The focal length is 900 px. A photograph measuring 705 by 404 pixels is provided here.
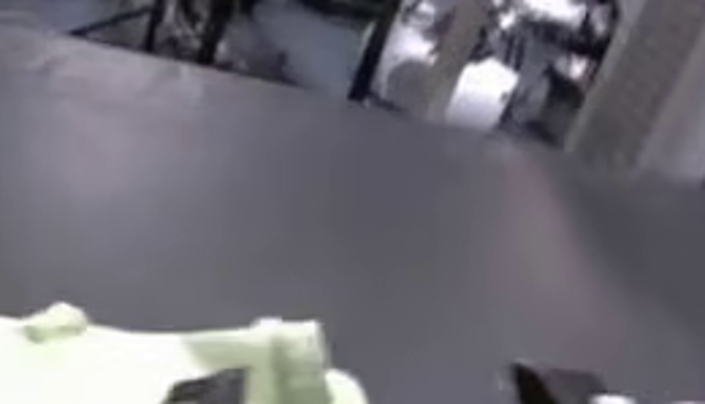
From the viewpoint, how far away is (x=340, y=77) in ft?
10.549

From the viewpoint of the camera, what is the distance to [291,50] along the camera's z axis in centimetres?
327.7

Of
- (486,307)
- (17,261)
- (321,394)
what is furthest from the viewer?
(486,307)

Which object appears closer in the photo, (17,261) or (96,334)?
(96,334)

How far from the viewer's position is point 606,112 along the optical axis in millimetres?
1638

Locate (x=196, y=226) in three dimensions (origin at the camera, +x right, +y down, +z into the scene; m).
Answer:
(-0.081, 0.012, 0.463)

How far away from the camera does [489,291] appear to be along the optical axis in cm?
52.0

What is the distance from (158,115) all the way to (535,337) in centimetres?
26.3

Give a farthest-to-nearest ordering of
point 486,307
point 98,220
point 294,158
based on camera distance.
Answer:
point 294,158 > point 486,307 > point 98,220

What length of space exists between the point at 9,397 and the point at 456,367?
235 mm

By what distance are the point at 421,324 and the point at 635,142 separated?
1.162 m

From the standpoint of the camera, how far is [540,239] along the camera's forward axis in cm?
60.9

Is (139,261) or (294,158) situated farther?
(294,158)

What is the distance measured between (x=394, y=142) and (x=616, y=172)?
0.799 feet

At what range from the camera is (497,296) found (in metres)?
0.518

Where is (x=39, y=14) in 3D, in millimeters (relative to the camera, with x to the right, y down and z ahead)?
(-960, -573, 2707)

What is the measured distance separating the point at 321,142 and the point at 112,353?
0.320 meters

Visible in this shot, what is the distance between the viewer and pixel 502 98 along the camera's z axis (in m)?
3.044

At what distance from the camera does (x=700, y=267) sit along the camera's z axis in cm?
67.6

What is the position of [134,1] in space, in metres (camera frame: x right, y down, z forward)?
(-0.765, -0.703, 3.099)

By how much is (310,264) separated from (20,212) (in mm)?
148

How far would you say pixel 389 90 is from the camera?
2969 mm

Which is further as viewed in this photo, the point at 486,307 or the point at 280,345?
the point at 486,307
